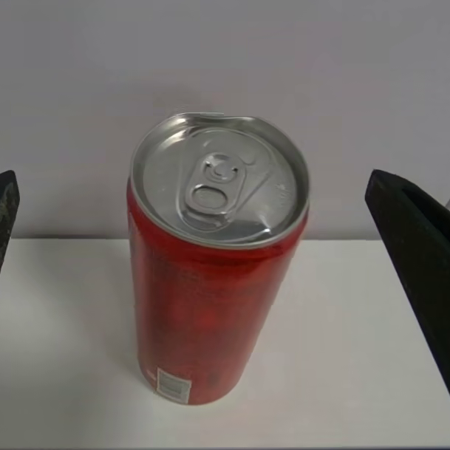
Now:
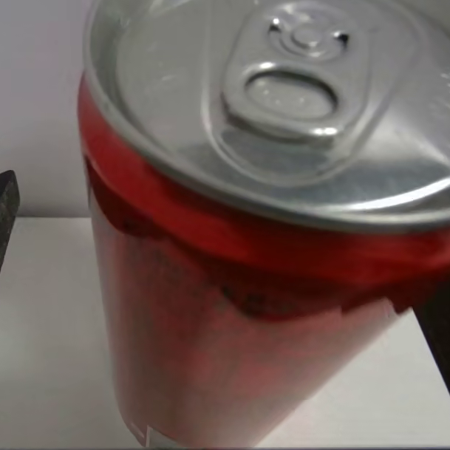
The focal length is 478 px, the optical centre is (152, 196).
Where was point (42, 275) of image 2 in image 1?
[86, 280]
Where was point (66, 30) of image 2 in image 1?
[106, 121]
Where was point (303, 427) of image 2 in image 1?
[266, 383]
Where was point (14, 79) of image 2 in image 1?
[71, 149]
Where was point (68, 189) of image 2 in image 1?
[103, 219]
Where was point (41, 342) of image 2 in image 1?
[86, 326]
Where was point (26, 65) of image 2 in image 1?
[80, 140]
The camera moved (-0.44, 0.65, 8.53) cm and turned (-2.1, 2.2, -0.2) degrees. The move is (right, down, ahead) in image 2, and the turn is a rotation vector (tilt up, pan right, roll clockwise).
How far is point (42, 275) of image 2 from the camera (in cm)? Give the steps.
In image 1: (86, 280)
Lens distortion: small
Corrected for the turn = (86, 280) rotated by (2.1, -2.2, 0.2) degrees = (67, 262)
Parallax in x = 67 - 42 = 25 px
Pixels from centre = 67 - 152 = -85 px
Depth = (focal length · move right - pixels from centre · move ahead) / parallax = (478 · (-0.44) - (-85) · 8.53) / 25 = (-210.32 - (-725.05)) / 25 = 514.73 / 25 = 20.6 cm
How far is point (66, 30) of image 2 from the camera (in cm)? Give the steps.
In image 1: (106, 121)
Lens distortion: small
Corrected for the turn = (106, 121) rotated by (2.1, -2.2, 0.2) degrees = (87, 102)
Parallax in y = 102 - 30 = 72 px
Pixels from centre = 102 - 196 = -94 px
Depth = (focal length · move down - pixels from centre · move ahead) / parallax = (478 · 0.65 - (-94) · 8.53) / 72 = (310.7 - (-801.82)) / 72 = 1112.52 / 72 = 15.5 cm
